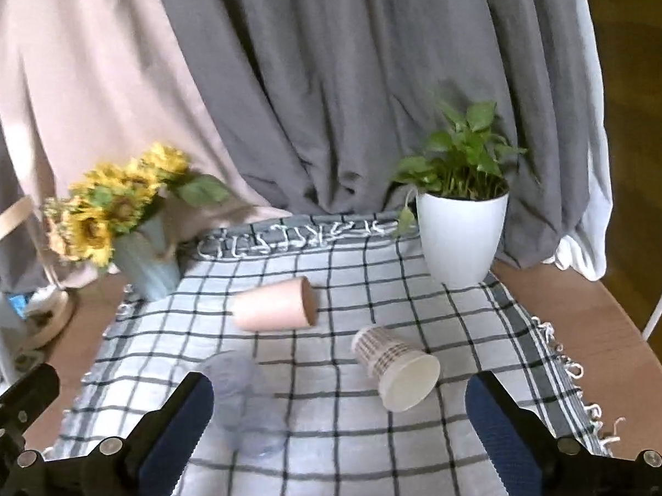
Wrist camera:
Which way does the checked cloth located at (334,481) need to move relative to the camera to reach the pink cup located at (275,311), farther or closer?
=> Farther.
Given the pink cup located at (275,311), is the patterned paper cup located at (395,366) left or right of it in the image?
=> Right.
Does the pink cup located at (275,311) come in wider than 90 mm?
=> No.
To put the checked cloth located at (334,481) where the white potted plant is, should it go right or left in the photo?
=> Right.
